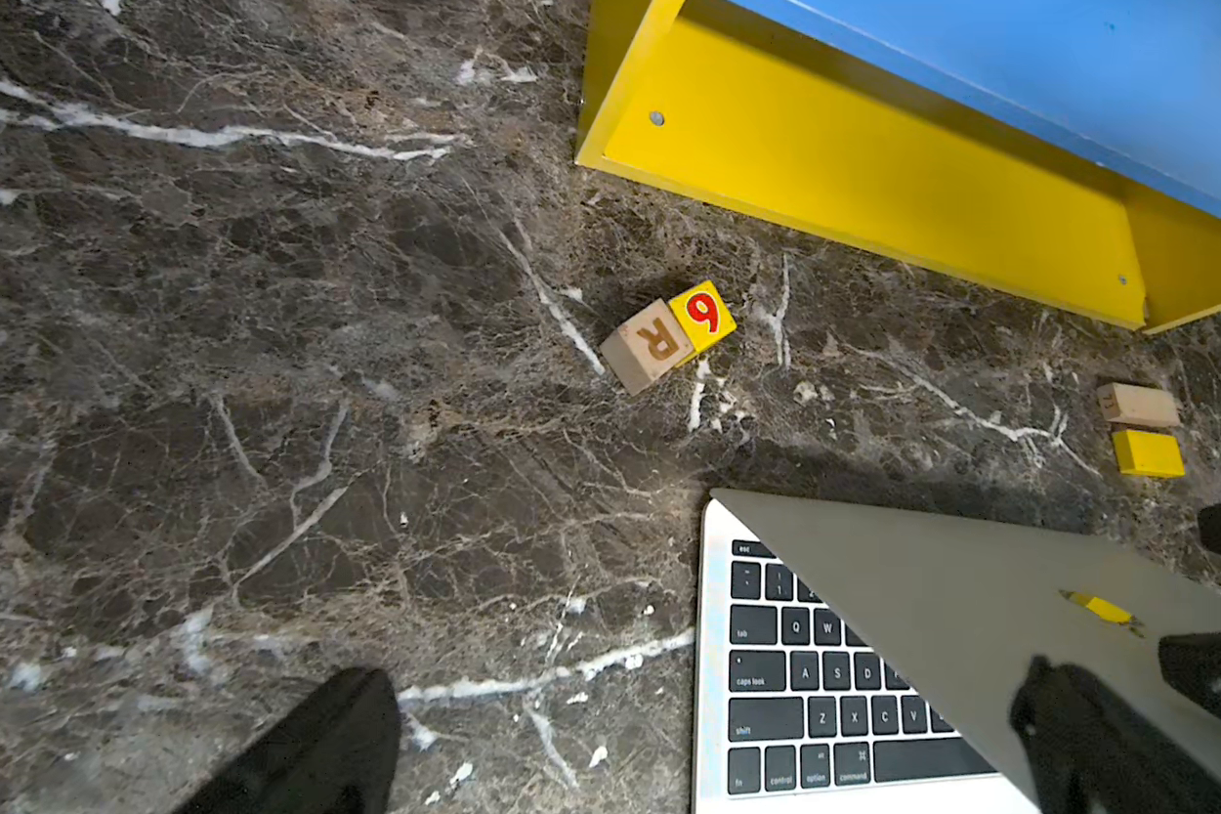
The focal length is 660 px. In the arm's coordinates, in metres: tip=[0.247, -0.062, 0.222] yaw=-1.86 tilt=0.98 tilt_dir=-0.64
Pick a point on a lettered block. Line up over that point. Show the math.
Lettered block: at (650, 346)
Spot straight below the gripper: (476, 661)
Gap right in the picture ≈ 0.058 m
Gap up in the picture ≈ 0.127 m
Picture right, in the arm's axes = (cos(yaw), sin(yaw)) = (cos(-1.86), sin(-1.86)) = (-0.285, -0.958)
Picture up, in the arm's axes = (-sin(yaw), cos(yaw)) = (0.958, -0.285)
Move = gap right × picture right + gap up × picture up = 0.058 × (-0.285, -0.958) + 0.127 × (0.958, -0.285) = (0.105, -0.092) m
Target = tip + move = (0.247, -0.062) + (0.105, -0.092) = (0.352, -0.154) m
Length of the move = √(0.105² + (-0.092)²) = 0.140 m
Lined up to begin with (within 0.02 m)? 0.140 ≥ 0.02, so no
